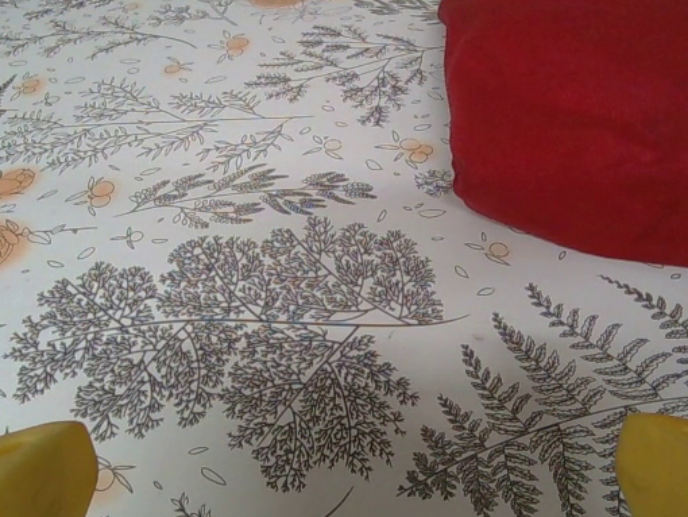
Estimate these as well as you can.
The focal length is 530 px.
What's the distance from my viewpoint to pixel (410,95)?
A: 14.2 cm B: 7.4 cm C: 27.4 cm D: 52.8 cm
C: 27.4 cm

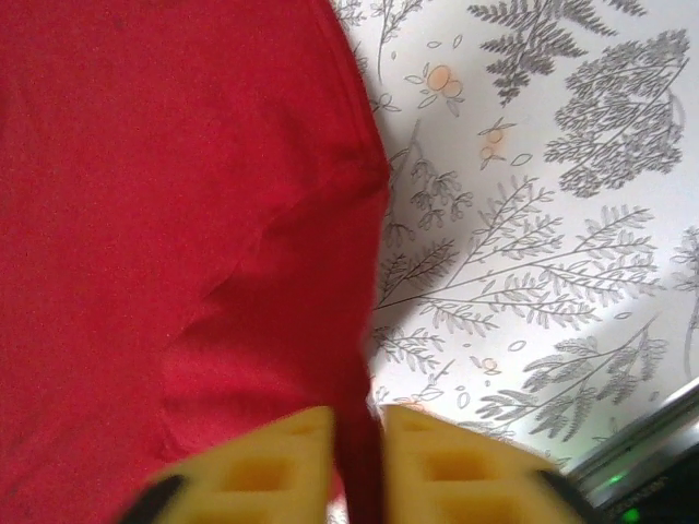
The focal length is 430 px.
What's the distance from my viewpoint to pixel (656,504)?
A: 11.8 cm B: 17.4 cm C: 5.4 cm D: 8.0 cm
B: 17.4 cm

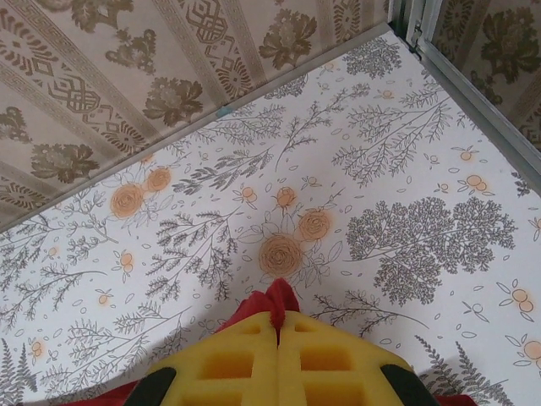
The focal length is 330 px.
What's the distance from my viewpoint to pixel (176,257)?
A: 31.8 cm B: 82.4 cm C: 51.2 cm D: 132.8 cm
A: 31.8 cm

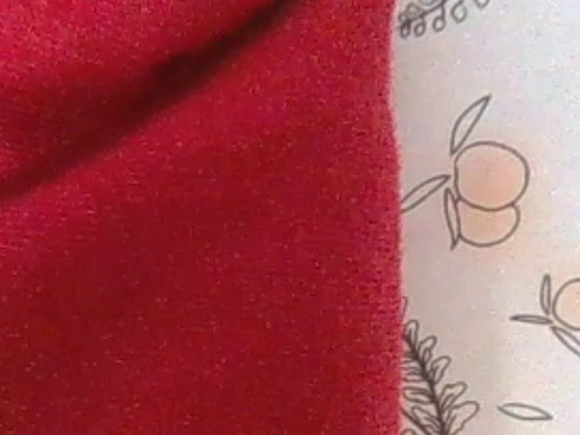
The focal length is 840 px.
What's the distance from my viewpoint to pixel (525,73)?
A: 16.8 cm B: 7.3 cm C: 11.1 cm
C: 11.1 cm

